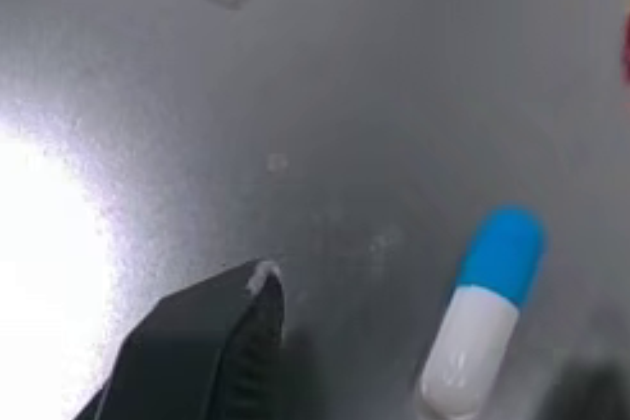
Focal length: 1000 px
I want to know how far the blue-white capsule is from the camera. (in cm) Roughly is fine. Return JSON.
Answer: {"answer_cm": 11}
